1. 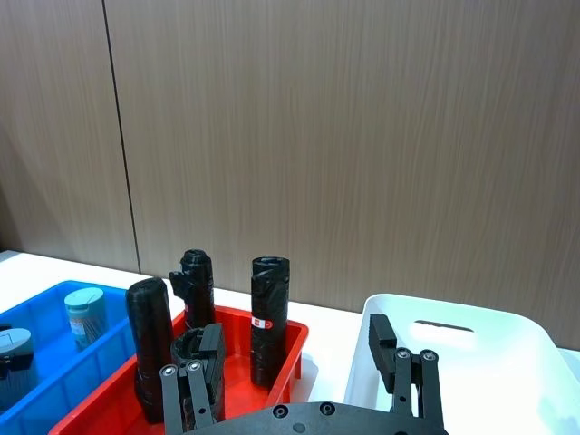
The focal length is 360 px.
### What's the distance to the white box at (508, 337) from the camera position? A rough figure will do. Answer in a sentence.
The distance between the lens and the white box at (508, 337) is 16 inches.

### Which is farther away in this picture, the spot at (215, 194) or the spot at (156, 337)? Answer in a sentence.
Between the spot at (156, 337) and the spot at (215, 194), the one that lies farther from the camera is the spot at (215, 194).

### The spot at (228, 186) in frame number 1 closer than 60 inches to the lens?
Yes

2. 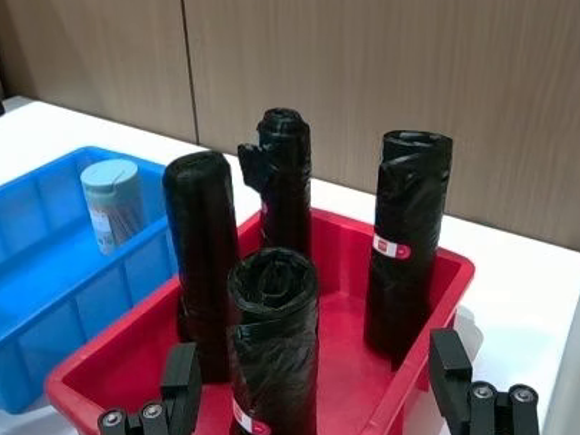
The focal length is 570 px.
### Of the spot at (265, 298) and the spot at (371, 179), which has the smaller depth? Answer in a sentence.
Between the spot at (265, 298) and the spot at (371, 179), the one more in the foreground is the spot at (265, 298).

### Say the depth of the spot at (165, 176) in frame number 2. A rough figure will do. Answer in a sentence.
From the lens, the spot at (165, 176) in frame number 2 is about 13 inches away.

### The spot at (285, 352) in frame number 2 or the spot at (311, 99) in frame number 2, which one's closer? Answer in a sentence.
Of the spot at (285, 352) in frame number 2 and the spot at (311, 99) in frame number 2, the one nearer the lens is the spot at (285, 352) in frame number 2.

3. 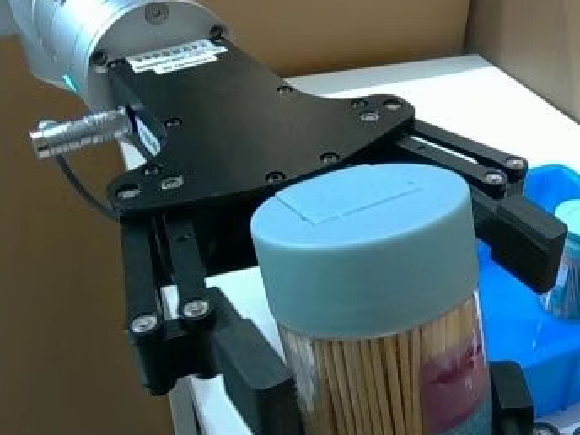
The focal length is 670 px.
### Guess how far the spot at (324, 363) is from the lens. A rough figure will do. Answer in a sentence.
Measured from the camera, the spot at (324, 363) is 5 inches away.

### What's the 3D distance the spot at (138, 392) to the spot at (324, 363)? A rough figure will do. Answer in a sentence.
The real-world distance between the spot at (138, 392) and the spot at (324, 363) is approximately 38 inches.

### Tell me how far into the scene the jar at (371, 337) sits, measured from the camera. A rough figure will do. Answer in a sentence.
The jar at (371, 337) sits 5 inches from the camera.

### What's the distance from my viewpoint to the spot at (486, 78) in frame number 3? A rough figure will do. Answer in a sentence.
The distance between the lens and the spot at (486, 78) in frame number 3 is 33 inches.

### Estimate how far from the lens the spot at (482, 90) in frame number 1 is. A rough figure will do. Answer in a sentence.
The range from the camera to the spot at (482, 90) in frame number 1 is 18 inches.

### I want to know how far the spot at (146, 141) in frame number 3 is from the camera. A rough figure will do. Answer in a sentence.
The distance between the lens and the spot at (146, 141) in frame number 3 is 9 inches.

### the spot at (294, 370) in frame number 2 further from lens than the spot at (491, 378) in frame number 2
No

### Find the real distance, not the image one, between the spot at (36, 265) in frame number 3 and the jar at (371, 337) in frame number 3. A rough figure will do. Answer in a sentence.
The spot at (36, 265) in frame number 3 and the jar at (371, 337) in frame number 3 sit about 31 inches from each other.

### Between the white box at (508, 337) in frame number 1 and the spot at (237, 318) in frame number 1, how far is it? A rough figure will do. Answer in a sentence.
The actual distance between the spot at (237, 318) in frame number 1 and the white box at (508, 337) in frame number 1 is close to 13 inches.

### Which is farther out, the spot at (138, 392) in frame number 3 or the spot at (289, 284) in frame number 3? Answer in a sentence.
Of the spot at (138, 392) in frame number 3 and the spot at (289, 284) in frame number 3, the more remote from the camera is the spot at (138, 392) in frame number 3.

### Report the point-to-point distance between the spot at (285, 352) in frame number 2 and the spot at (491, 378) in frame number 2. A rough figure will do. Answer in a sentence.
The actual distance between the spot at (285, 352) in frame number 2 and the spot at (491, 378) in frame number 2 is close to 9 inches.

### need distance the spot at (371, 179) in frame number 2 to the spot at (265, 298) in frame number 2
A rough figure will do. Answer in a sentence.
Taking depth into account, the spot at (371, 179) in frame number 2 and the spot at (265, 298) in frame number 2 are 16 inches apart.

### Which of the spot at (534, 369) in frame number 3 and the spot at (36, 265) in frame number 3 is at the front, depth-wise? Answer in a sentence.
Out of the spot at (534, 369) in frame number 3 and the spot at (36, 265) in frame number 3, closest to the camera is the spot at (534, 369) in frame number 3.

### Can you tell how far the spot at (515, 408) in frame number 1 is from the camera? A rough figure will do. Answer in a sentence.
The depth of the spot at (515, 408) in frame number 1 is 16 inches.

